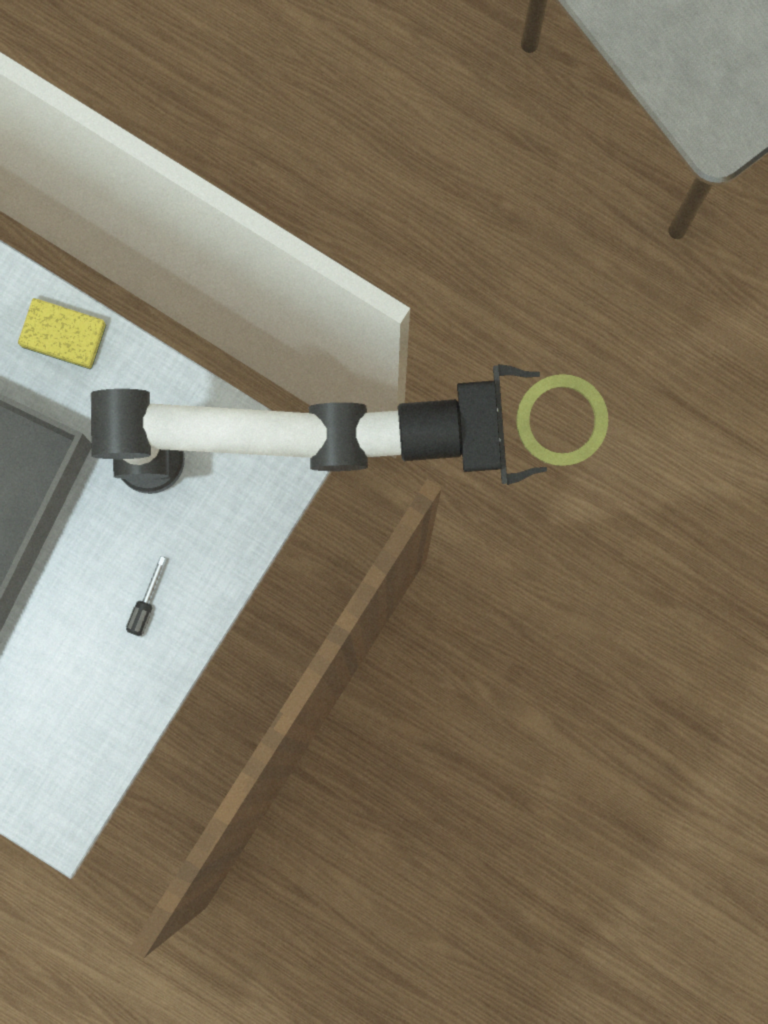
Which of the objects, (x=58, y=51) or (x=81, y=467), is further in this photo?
(x=58, y=51)

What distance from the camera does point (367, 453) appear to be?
3.172 m

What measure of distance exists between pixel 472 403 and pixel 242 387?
1.275 metres

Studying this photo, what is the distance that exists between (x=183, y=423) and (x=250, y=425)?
0.077 meters

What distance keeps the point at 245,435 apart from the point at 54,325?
1.444 ft

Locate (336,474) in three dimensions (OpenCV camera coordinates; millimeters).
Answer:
(-75, -59, 4383)

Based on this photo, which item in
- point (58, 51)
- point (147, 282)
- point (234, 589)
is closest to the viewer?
point (234, 589)

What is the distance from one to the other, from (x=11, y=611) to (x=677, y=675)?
50.78 inches

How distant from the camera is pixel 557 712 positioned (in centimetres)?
434.9

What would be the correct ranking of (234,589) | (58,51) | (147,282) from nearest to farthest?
(234,589)
(147,282)
(58,51)

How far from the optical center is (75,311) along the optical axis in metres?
3.463

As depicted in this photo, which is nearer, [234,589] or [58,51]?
[234,589]

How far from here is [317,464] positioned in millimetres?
3162

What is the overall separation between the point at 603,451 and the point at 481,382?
48.94 inches

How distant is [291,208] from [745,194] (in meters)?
0.720

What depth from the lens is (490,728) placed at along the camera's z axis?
4.347 m

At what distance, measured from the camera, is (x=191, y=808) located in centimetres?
433.5

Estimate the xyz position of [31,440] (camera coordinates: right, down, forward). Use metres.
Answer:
(-0.439, -0.089, 3.476)

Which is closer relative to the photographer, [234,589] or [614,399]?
[234,589]

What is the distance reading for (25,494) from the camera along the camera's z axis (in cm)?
347.0

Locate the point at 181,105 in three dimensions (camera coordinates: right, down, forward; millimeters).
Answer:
(-322, -646, 4436)

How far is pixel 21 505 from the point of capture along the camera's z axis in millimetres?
3468

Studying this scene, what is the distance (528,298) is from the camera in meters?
4.408
